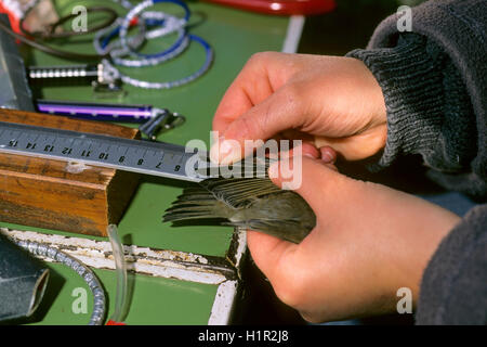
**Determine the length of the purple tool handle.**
6.6 centimeters.

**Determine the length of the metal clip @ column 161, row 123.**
2.5 centimeters.

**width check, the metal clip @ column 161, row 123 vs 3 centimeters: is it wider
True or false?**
False.

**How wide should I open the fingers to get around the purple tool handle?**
0.9 centimeters.

